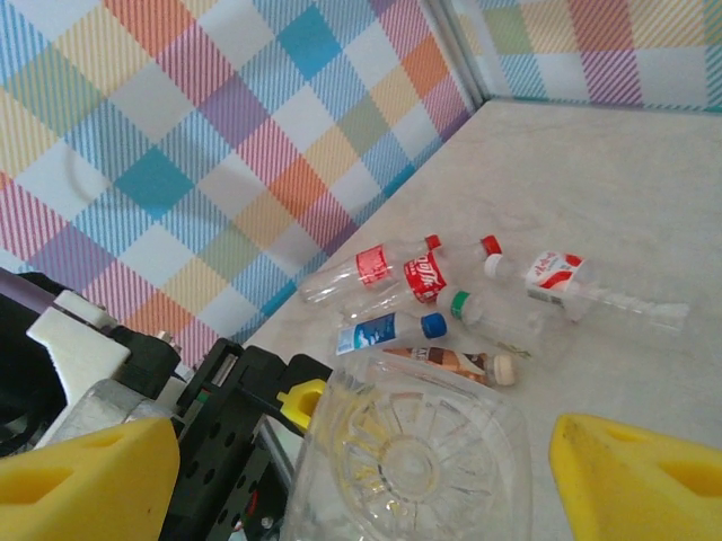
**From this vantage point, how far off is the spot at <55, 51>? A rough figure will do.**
59 centimeters

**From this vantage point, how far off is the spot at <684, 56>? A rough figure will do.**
57 centimeters

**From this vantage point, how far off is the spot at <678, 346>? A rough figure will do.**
42 centimeters

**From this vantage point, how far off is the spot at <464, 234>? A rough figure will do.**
68 centimeters

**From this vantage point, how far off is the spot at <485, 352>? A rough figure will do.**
53 centimeters

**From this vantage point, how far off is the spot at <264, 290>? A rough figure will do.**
88 centimeters

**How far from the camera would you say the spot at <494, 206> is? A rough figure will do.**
68 centimeters

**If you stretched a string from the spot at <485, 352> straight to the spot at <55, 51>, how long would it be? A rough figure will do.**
69 centimeters

